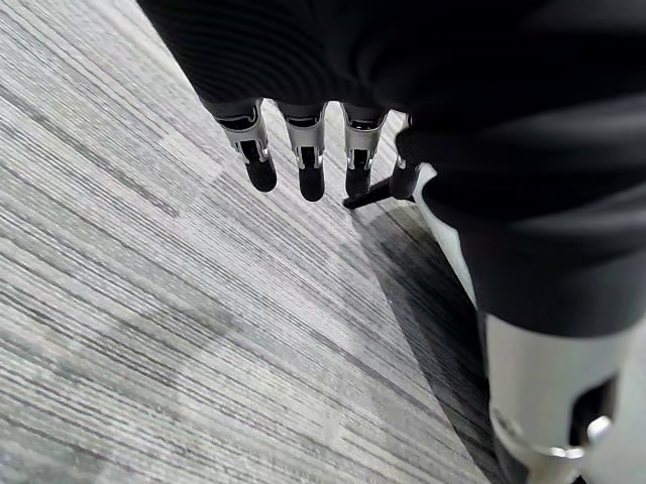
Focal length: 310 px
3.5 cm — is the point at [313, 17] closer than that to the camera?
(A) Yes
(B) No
(B) No
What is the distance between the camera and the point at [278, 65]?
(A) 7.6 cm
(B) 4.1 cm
(A) 7.6 cm
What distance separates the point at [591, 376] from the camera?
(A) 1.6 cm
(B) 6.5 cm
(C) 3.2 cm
(B) 6.5 cm
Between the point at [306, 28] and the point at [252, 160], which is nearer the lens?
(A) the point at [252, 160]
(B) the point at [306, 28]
(B) the point at [306, 28]
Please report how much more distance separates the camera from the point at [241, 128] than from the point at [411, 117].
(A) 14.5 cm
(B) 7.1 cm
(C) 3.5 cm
(B) 7.1 cm
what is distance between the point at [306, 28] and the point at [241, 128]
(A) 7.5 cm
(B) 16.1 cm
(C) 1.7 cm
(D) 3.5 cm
(A) 7.5 cm
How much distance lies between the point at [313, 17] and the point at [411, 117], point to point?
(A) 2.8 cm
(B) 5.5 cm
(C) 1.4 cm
(A) 2.8 cm
